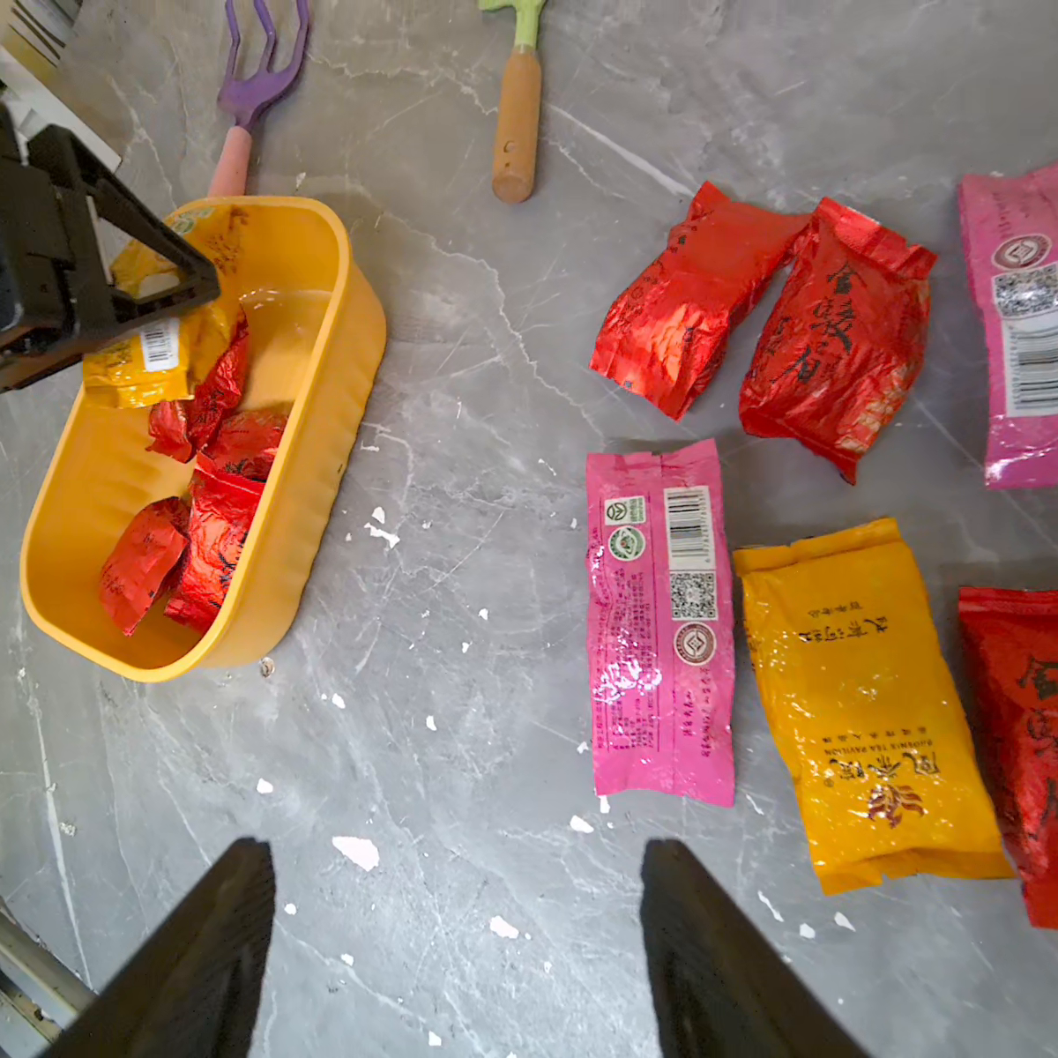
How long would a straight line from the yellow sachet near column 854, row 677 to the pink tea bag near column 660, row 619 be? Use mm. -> 64 mm.
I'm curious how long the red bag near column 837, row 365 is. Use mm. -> 89 mm.
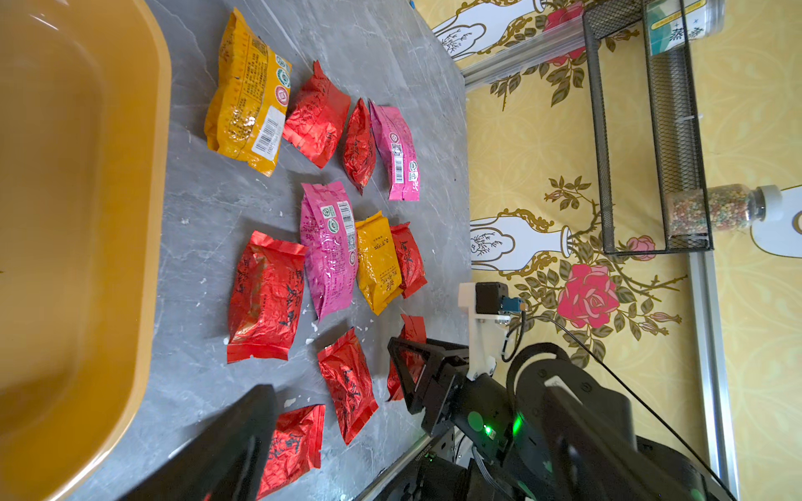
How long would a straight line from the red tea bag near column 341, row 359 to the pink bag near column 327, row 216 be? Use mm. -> 143 mm.
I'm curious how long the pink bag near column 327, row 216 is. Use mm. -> 130 mm.
